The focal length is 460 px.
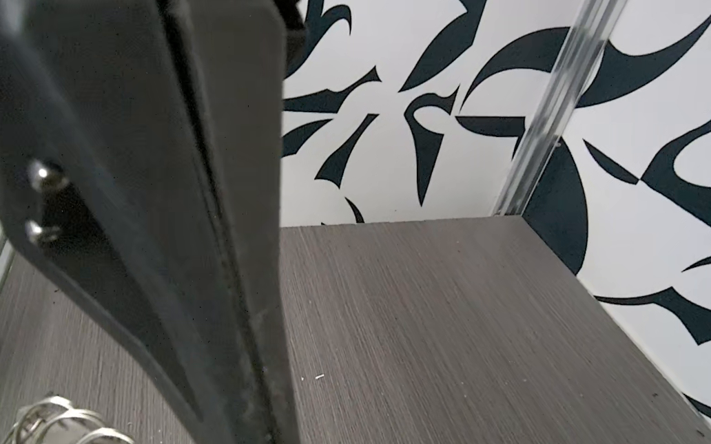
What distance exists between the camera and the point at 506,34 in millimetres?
680

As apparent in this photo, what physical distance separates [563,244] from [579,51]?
0.773 ft

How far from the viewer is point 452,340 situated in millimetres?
525

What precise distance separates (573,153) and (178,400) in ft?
2.396

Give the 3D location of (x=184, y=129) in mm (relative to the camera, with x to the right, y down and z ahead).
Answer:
(-26, -13, 68)

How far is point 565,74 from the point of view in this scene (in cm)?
72.2

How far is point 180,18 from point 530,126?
752 millimetres

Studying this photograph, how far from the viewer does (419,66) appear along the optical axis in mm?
666

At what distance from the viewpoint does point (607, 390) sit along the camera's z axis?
511mm

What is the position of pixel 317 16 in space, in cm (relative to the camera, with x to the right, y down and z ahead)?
(-5.3, -22.4, 59.1)

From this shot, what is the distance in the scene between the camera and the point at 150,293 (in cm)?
6.9

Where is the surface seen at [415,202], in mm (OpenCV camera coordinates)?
(85, -23, 782)

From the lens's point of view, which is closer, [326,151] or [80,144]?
[80,144]

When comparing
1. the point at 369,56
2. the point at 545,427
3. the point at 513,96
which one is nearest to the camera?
the point at 545,427

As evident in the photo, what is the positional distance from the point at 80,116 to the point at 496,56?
0.693 m

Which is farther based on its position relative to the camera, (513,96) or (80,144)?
(513,96)

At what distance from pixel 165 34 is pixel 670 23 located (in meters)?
0.680

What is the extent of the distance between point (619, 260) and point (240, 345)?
2.198ft

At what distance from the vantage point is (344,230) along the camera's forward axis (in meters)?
0.653

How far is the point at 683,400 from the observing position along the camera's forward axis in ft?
1.718

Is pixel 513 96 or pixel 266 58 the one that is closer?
pixel 266 58

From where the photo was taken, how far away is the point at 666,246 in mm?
599

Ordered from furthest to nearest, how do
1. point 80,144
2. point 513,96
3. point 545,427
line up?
point 513,96 > point 545,427 > point 80,144
